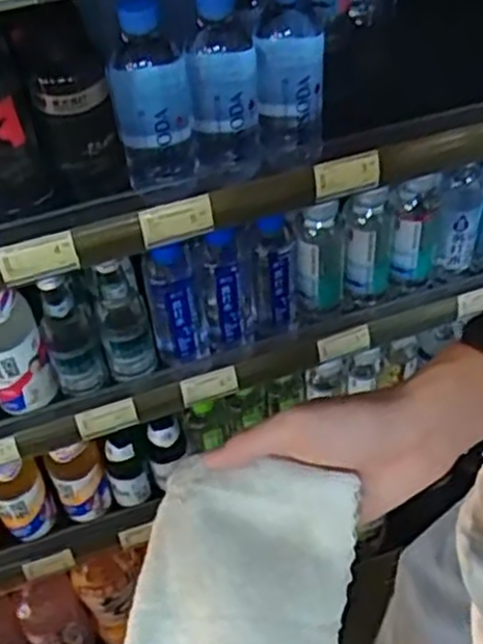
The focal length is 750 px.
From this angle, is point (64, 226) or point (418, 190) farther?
point (418, 190)

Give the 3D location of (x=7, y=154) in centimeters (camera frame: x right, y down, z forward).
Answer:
(-18.5, -13.3, 58.3)

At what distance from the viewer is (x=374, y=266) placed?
2.795 feet

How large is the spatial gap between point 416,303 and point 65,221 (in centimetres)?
45.1

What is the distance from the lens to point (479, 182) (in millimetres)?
829

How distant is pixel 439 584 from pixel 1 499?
0.549 meters

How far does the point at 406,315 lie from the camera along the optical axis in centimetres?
90.4

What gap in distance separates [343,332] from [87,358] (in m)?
0.296

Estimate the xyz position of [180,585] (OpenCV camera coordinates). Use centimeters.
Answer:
(-3.5, 14.8, 44.2)

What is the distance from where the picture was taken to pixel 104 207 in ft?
2.110

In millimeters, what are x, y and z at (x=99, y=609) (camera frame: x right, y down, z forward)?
(-213, 426, 1174)

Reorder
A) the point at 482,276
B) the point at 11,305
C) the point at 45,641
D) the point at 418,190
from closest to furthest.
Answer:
1. the point at 11,305
2. the point at 418,190
3. the point at 482,276
4. the point at 45,641

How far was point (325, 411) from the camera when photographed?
1.391ft

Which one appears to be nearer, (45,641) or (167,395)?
(167,395)

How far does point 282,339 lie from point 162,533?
441 millimetres

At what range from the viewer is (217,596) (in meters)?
0.436

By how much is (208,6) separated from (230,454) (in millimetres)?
344

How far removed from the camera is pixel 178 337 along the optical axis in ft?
2.683

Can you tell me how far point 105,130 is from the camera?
60.8 cm

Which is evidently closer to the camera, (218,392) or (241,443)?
(241,443)

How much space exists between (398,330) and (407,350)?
0.386ft

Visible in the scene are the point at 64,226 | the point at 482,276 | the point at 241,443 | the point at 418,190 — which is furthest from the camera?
the point at 482,276

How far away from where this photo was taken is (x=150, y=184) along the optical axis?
658mm
